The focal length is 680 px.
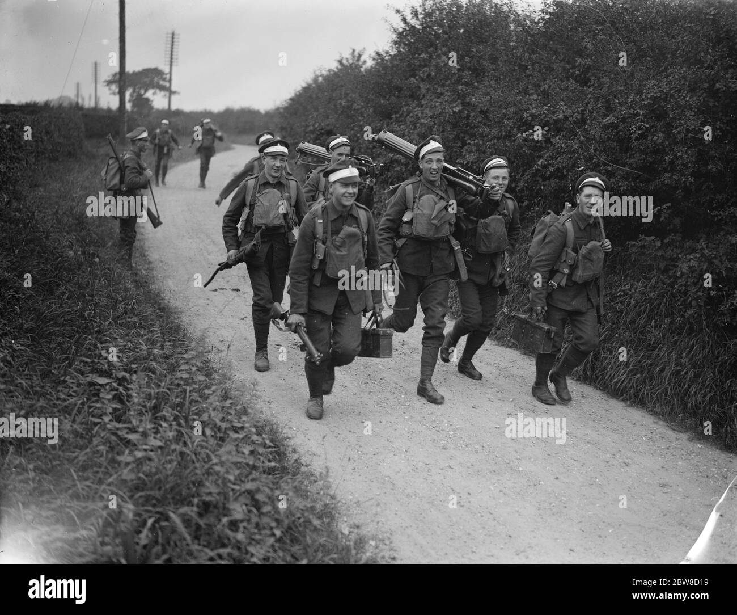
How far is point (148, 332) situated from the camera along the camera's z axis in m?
6.73

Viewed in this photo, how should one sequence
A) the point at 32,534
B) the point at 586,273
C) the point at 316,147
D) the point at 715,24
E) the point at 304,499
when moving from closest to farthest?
the point at 32,534 < the point at 304,499 < the point at 586,273 < the point at 715,24 < the point at 316,147

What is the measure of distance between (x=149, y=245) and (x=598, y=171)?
7.66 m

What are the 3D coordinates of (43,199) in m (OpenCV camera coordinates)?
(-5.16, -1.72, 10.87)

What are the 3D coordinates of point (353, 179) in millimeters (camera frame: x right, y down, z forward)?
(-122, -1034, 5531)

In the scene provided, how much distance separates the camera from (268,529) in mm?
3986

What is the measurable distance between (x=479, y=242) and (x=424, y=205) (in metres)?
0.73

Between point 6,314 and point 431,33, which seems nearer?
point 6,314

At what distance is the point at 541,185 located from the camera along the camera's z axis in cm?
879

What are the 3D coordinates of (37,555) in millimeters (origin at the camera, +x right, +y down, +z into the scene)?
(-1759, 1316, 3637)

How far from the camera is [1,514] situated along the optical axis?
386 cm

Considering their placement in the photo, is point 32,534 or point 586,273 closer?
point 32,534

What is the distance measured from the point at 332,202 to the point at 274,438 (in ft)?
6.47

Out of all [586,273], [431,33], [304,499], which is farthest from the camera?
[431,33]

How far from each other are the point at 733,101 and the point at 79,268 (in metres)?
7.31

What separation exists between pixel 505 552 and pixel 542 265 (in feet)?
9.57

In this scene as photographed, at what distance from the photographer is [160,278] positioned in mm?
9883

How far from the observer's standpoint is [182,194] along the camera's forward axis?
18.0m

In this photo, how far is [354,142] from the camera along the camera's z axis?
14.1m

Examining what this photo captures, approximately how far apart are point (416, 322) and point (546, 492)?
4.33 meters

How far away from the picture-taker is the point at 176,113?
43625mm

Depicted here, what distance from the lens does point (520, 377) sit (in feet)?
24.2
